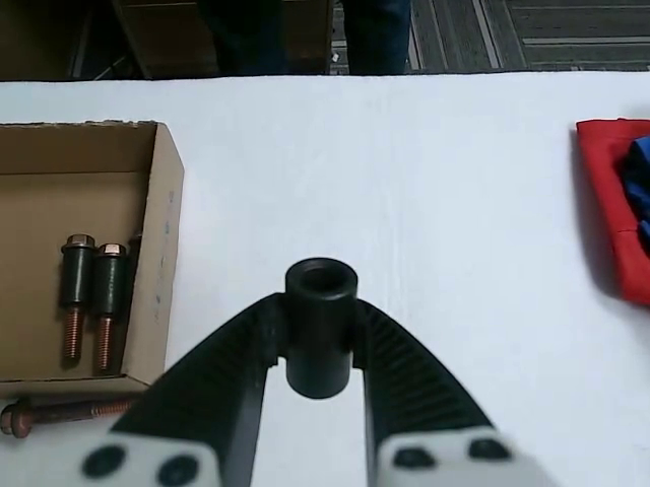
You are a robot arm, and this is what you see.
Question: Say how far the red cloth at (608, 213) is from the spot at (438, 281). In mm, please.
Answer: I'd say 124 mm.

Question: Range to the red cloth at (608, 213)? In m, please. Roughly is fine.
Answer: Roughly 0.31 m.

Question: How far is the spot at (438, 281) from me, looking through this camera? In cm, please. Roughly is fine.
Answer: 30 cm.

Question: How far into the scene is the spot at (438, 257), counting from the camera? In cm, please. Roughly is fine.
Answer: 31 cm, roughly.

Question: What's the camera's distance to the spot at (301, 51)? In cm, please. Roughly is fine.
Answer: 135 cm from the camera.

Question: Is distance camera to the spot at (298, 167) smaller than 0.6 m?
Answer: yes

